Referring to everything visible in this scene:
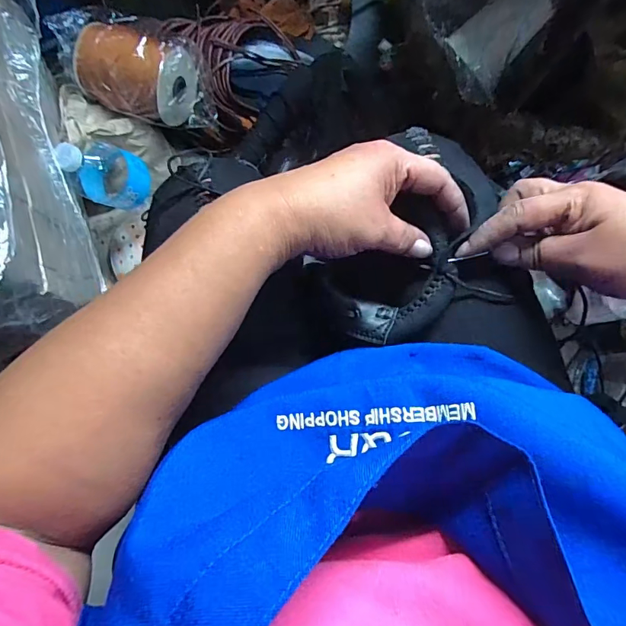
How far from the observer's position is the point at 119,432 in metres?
0.190

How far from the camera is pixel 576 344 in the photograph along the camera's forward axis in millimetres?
764

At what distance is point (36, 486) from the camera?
17.3cm

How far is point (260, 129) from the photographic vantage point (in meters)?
0.675

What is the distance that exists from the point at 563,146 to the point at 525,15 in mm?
144

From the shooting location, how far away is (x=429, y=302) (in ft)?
0.977

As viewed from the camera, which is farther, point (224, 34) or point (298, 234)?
point (224, 34)

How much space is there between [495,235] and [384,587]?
0.710ft

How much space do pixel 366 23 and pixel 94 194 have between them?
0.537 meters

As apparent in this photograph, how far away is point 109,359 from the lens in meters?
0.189

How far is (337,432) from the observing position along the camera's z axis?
0.189m

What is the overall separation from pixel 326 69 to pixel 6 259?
578mm

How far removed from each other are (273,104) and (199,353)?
22.36 inches

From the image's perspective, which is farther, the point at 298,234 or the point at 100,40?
the point at 100,40

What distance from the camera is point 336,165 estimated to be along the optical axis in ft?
0.792

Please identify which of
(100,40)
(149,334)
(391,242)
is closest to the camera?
(149,334)

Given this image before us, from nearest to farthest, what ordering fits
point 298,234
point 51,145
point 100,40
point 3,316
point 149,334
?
point 149,334
point 298,234
point 3,316
point 51,145
point 100,40

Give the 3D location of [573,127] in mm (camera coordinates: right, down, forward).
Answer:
(283, -202, 475)

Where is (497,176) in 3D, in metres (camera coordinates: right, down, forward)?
(0.296, -0.219, 0.701)

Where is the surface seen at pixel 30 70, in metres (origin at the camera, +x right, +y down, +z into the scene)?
(-0.320, -0.275, 0.495)

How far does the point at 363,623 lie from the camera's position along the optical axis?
0.434 ft

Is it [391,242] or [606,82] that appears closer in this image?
[391,242]

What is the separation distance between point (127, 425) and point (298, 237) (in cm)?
12.5
